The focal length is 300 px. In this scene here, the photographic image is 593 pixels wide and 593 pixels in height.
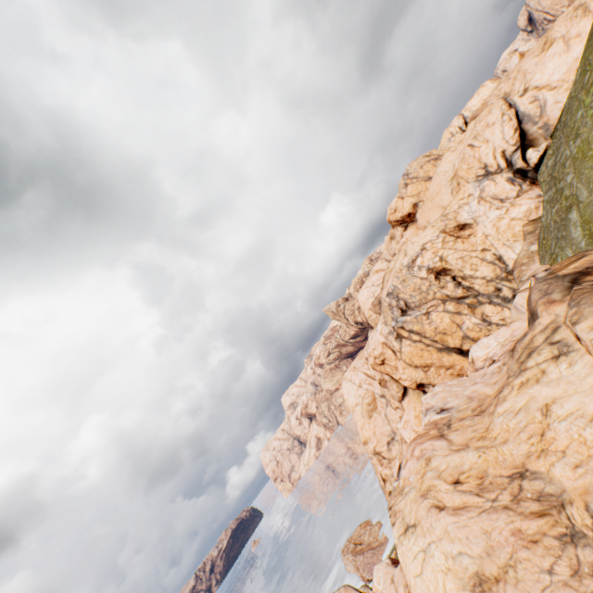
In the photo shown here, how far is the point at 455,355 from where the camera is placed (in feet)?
112

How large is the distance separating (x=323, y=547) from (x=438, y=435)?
229ft

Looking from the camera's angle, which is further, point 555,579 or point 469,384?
point 469,384

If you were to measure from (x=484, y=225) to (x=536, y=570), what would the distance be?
3174 cm

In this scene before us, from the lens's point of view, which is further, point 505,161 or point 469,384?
point 505,161

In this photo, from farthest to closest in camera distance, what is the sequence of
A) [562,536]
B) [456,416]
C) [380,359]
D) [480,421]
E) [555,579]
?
[380,359] → [456,416] → [480,421] → [562,536] → [555,579]

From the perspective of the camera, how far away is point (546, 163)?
29469 millimetres

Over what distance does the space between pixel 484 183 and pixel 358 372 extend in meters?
42.1

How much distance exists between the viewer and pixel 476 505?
1262 centimetres

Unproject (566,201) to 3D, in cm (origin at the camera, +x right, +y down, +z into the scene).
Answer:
(1894, -666, 2080)

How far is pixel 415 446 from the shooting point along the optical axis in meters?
18.2

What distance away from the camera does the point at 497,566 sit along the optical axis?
10.9 m

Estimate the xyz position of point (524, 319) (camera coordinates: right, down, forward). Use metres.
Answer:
(17.19, 1.71, 22.31)

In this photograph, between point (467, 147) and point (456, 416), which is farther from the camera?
point (467, 147)

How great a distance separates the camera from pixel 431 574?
12.5 metres

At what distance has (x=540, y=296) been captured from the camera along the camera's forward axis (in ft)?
57.2

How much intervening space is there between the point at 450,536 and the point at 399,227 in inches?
2084

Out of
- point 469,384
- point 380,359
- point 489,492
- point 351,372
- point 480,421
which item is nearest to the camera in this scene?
point 489,492

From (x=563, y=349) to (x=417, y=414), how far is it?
97.5 ft

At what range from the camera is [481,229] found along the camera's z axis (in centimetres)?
3344

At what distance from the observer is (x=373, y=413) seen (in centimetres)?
6106

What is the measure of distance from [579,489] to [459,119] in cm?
7004

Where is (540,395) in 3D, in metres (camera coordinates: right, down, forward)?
(12.03, 4.86, 14.61)
